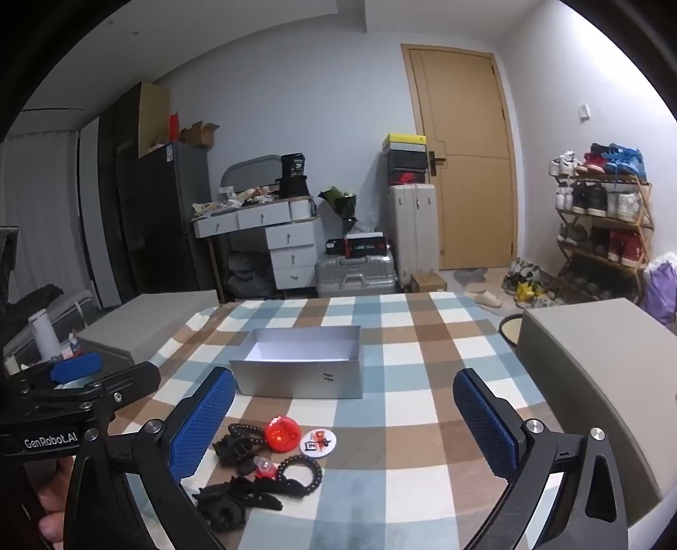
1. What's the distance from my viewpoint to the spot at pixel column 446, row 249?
Maybe 2127mm.
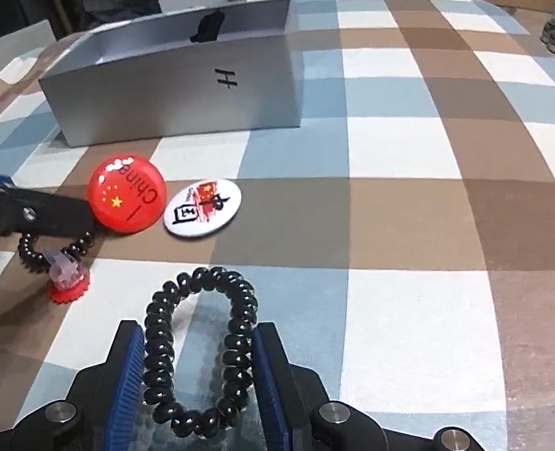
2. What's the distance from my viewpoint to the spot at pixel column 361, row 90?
Maybe 286mm.
